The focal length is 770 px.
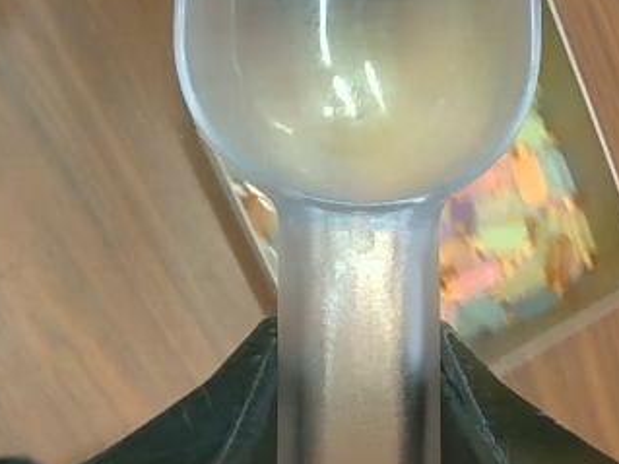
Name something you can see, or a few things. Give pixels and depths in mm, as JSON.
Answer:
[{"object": "silver tray", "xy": [526, 222], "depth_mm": 426}]

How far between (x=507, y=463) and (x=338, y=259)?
0.150 ft

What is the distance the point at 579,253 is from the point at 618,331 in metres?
0.062

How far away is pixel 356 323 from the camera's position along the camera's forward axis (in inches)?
4.65

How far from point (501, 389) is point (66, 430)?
33.1cm

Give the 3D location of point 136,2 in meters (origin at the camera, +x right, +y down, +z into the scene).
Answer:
(-0.084, -0.113, 0.383)

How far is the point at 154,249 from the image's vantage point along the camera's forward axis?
1.293 feet

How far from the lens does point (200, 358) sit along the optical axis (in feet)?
1.322

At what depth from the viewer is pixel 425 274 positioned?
0.120 m

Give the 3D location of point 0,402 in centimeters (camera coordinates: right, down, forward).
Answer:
(-15.1, 8.4, 38.4)

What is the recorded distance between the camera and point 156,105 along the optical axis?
389mm

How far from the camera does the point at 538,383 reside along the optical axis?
1.465 ft

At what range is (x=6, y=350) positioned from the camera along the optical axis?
1.255 feet

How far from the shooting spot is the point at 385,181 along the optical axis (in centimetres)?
11.5

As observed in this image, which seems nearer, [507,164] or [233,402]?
[233,402]

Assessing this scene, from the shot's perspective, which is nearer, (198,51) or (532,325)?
(198,51)

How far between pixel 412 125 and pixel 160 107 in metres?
0.293

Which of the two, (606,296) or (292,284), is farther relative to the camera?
(606,296)
